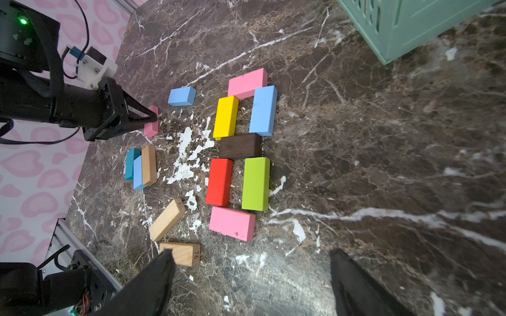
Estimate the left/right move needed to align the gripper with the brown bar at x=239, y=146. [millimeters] left by 17
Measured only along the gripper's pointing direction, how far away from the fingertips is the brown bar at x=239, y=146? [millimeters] 160
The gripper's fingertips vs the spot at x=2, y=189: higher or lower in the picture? lower
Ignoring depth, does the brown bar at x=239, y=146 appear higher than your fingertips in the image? yes
